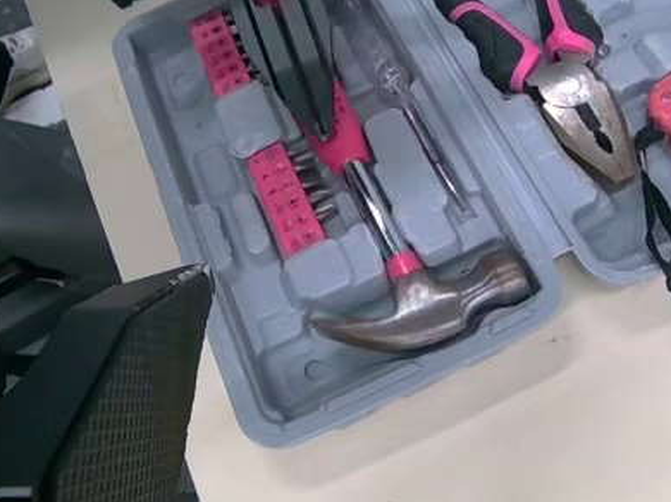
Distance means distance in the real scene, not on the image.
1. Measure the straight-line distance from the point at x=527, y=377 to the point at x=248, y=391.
approximately 0.099 meters
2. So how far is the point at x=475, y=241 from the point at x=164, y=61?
approximately 0.165 meters
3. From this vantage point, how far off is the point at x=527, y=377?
approximately 0.235 meters
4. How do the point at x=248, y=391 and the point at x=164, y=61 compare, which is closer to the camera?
the point at x=248, y=391
